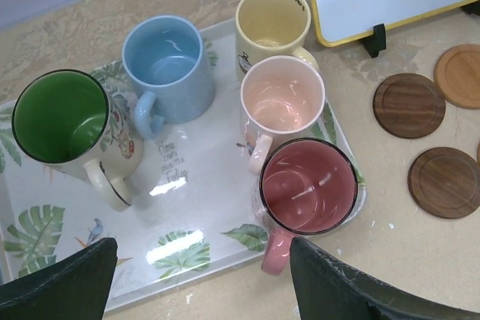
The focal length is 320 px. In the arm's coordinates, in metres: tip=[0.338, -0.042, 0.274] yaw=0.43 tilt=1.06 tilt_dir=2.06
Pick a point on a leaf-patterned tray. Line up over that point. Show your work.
Leaf-patterned tray: pixel (189, 227)
Going straight down, the gripper lands at: (229, 257)
Offset right in the picture ≈ -0.050 m
Offset up in the picture ≈ 0.036 m
Picture right, in the arm's axes = (cos(yaw), sin(yaw)) = (cos(0.43), sin(0.43)) = (0.909, 0.417)
Picture up, in the arm's axes = (-sin(yaw), cos(yaw)) = (-0.417, 0.909)
Move = offset right * picture right + offset up * picture up = -0.050 * (0.909, 0.417) + 0.036 * (-0.417, 0.909) = (-0.060, 0.012) m
Target = tip + move = (0.338, -0.042) + (-0.060, 0.012) = (0.278, -0.030) m
Length of the move = sqrt((-0.060)^2 + 0.012^2) = 0.061 m
Lined up before the move (within 0.02 m)? 0.061 >= 0.02, so no
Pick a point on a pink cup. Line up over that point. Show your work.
Pink cup: pixel (304, 196)
Going straight down, the gripper lands at: (229, 257)
Offset right in the picture ≈ 0.092 m
Offset up in the picture ≈ 0.072 m
Picture right, in the arm's axes = (cos(yaw), sin(yaw)) = (cos(0.43), sin(0.43)) = (0.909, 0.417)
Picture up, in the arm's axes = (-sin(yaw), cos(yaw)) = (-0.417, 0.909)
Move = offset right * picture right + offset up * picture up = 0.092 * (0.909, 0.417) + 0.072 * (-0.417, 0.909) = (0.054, 0.104) m
Target = tip + move = (0.338, -0.042) + (0.054, 0.104) = (0.392, 0.062) m
Length of the move = sqrt(0.054^2 + 0.104^2) = 0.117 m
Lined up before the move (within 0.02 m)? 0.117 >= 0.02, so no
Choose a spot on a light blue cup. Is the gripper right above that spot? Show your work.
Light blue cup: pixel (165, 60)
Going straight down, the gripper lands at: (229, 257)
Offset right in the picture ≈ -0.084 m
Offset up in the picture ≈ 0.258 m
Picture right, in the arm's axes = (cos(yaw), sin(yaw)) = (cos(0.43), sin(0.43)) = (0.909, 0.417)
Picture up, in the arm's axes = (-sin(yaw), cos(yaw)) = (-0.417, 0.909)
Move = offset right * picture right + offset up * picture up = -0.084 * (0.909, 0.417) + 0.258 * (-0.417, 0.909) = (-0.184, 0.199) m
Target = tip + move = (0.338, -0.042) + (-0.184, 0.199) = (0.154, 0.157) m
Length of the move = sqrt((-0.184)^2 + 0.199^2) = 0.271 m
Lined up (within 0.02 m)? 0.271 >= 0.02, so no
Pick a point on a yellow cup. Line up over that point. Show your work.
Yellow cup: pixel (274, 18)
Going straight down, the gripper lands at: (229, 257)
Offset right in the picture ≈ 0.058 m
Offset up in the picture ≈ 0.279 m
Picture right, in the arm's axes = (cos(yaw), sin(yaw)) = (cos(0.43), sin(0.43)) = (0.909, 0.417)
Picture up, in the arm's axes = (-sin(yaw), cos(yaw)) = (-0.417, 0.909)
Move = offset right * picture right + offset up * picture up = 0.058 * (0.909, 0.417) + 0.279 * (-0.417, 0.909) = (-0.064, 0.278) m
Target = tip + move = (0.338, -0.042) + (-0.064, 0.278) = (0.274, 0.236) m
Length of the move = sqrt((-0.064)^2 + 0.278^2) = 0.285 m
Lined up before the move (within 0.02 m)? 0.285 >= 0.02, so no
